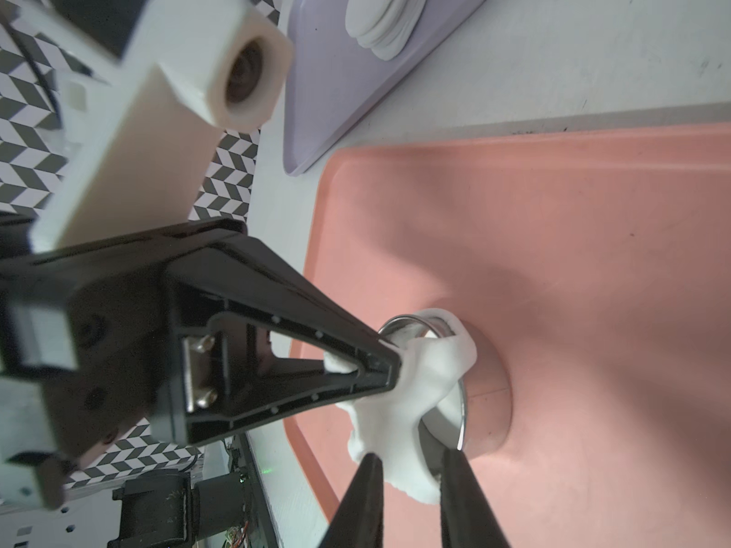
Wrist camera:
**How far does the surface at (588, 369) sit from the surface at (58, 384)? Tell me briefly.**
Looks like 16.7 centimetres.

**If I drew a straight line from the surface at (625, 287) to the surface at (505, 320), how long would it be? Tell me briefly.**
It's about 4.7 centimetres.

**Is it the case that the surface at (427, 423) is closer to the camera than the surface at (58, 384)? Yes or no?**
No

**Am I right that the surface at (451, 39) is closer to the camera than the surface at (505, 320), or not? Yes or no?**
No

